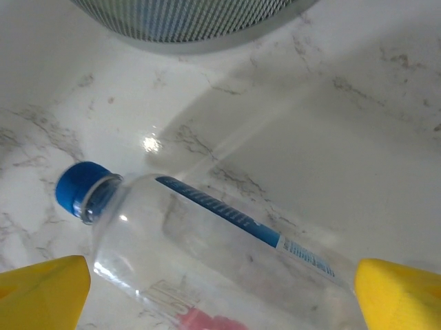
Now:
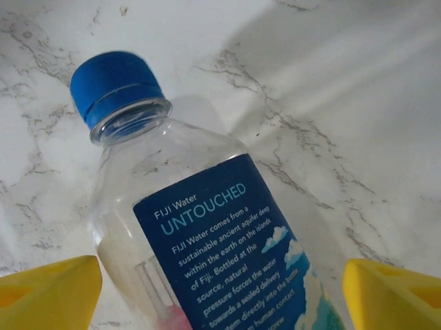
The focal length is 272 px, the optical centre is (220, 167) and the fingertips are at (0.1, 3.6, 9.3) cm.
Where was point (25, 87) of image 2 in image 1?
[42, 159]
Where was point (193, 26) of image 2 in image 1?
[159, 109]
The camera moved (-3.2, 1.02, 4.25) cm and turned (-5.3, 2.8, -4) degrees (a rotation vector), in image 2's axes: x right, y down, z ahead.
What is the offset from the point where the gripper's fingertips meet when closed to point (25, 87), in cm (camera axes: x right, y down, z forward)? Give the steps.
Same point in image 1: (42, 159)
Lens distortion: small
With the camera's turn undone = (42, 159) rotated by (5.3, -2.8, 4) degrees = (23, 120)
Disparity in y = 120 - 87 = 33 px
Pixels from centre = 120 - 167 = -47 px
Depth = (focal length * move down - pixels from centre * move ahead) / disparity = (272 * 1.02 - (-47) * 4.25) / 33 = (277.44 - (-199.75)) / 33 = 477.19 / 33 = 14.5 cm
Right of the camera = (x - centre x) * depth / focal length = (25 - 220) * 14.5 / 272 = -10.4 cm
Down from the camera = (y - centre y) * depth / focal length = (87 - 167) * 14.5 / 272 = -4.3 cm
From the fingertips = (right, down, depth) - fingertips = (-10.4, -4.3, 14.5) - (0.1, 3.6, 9.3) = (-10.5, -7.9, 5.2) cm
Between the fingers? no
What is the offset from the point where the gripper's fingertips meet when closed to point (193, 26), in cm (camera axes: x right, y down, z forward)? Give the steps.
Same point in image 1: (159, 109)
Lens distortion: small
With the camera's turn undone = (159, 109) rotated by (5.3, -2.8, 4) degrees = (148, 76)
Disparity in y = 76 - 26 = 50 px
Pixels from centre = 76 - 167 = -91 px
Depth = (focal length * move down - pixels from centre * move ahead) / disparity = (272 * 1.02 - (-91) * 4.25) / 50 = (277.44 - (-386.75)) / 50 = 664.19 / 50 = 13.3 cm
Right of the camera = (x - centre x) * depth / focal length = (193 - 220) * 13.3 / 272 = -1.3 cm
Down from the camera = (y - centre y) * depth / focal length = (26 - 167) * 13.3 / 272 = -6.9 cm
From the fingertips = (right, down, depth) - fingertips = (-1.3, -6.9, 13.3) - (0.1, 3.6, 9.3) = (-1.4, -10.5, 4.0) cm
Between the fingers? no
